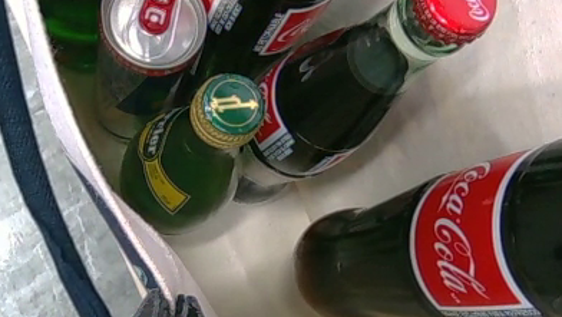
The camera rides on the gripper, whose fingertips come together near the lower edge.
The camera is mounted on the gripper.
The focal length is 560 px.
[request] Sighting down the gripper, is the can within 0.01 m of that line? True or false?
[reply] false
[request] Sighting down the gripper, is the gold-capped green bottle @ [179, 161] within 0.02 m of that line? True or false?
[reply] false
[request] Sighting down the gripper, is the cola bottle @ [536, 240] within 0.04 m of that line? True or false?
[reply] false
[request] How big is the sideways gap from the hand to the Coke bottle @ [330, 92], and which way, in meters? Roughly is fine. Leave out the unit. Count right as positive.
[reply] 0.06
[request] Compute the depth of the can in camera coordinates. Use meters. Roughly is fine. Leave out the unit.
[reply] 0.27
